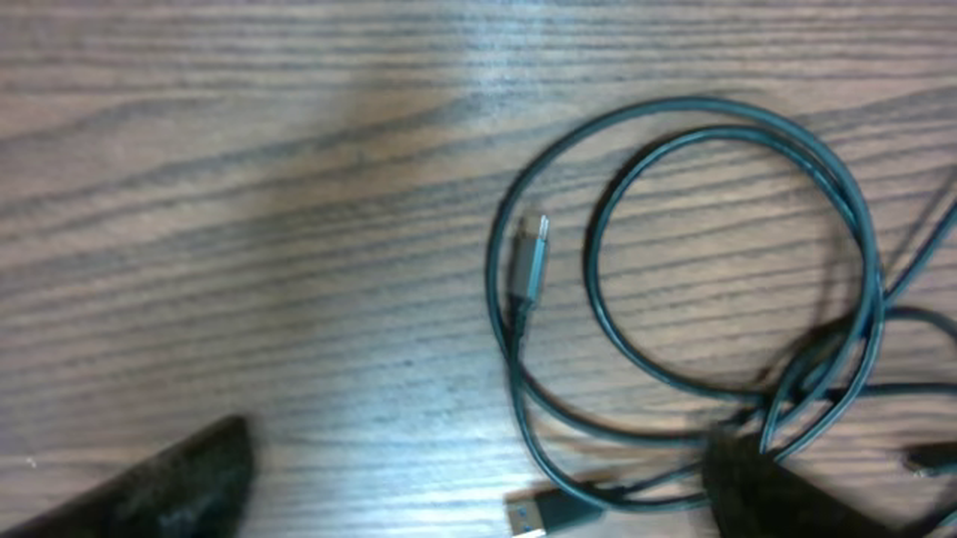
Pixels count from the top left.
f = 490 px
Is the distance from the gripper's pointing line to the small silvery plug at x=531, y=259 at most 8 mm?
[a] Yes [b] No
b
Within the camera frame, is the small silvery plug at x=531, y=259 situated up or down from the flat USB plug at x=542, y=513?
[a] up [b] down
a
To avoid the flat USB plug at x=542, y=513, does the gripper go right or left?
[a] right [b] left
b
